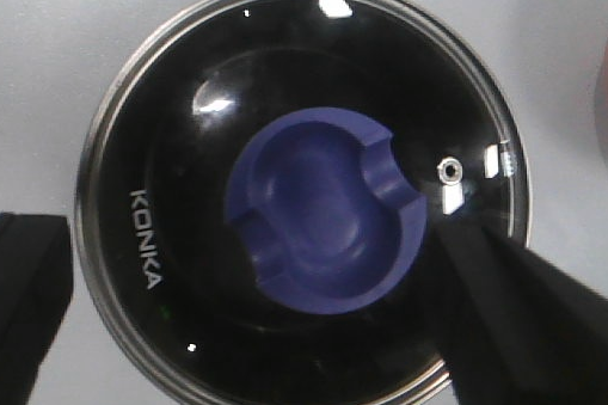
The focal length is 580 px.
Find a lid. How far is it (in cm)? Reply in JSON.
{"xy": [336, 372], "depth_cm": 23.4}
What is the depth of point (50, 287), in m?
0.094
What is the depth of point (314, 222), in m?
0.177
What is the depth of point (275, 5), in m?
0.229
